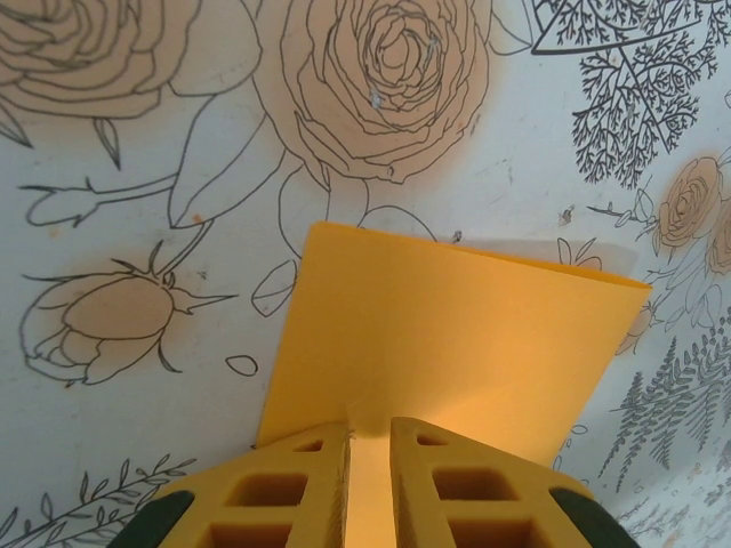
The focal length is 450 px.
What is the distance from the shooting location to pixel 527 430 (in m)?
0.129

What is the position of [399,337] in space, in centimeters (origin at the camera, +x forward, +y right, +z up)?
(8.8, 0.8, -1.2)

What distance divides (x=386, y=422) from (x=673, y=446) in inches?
7.07

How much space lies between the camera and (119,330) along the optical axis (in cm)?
6.3

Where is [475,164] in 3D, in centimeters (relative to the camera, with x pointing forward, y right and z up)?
(8.2, 2.1, 2.0)

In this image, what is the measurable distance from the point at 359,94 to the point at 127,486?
7.3 centimetres

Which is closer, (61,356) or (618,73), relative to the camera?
(61,356)

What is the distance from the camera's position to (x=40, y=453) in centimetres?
6.4

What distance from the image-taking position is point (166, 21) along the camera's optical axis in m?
0.052

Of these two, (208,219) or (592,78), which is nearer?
(208,219)

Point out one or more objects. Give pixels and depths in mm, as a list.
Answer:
- sheet (446, 343): 95 mm

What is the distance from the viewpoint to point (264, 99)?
0.198ft

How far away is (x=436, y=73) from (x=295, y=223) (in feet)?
0.108

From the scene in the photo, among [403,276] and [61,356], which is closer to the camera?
[61,356]

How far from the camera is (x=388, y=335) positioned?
0.087 m

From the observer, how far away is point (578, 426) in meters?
0.146

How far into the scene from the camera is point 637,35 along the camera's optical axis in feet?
0.294

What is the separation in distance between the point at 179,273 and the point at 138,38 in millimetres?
30
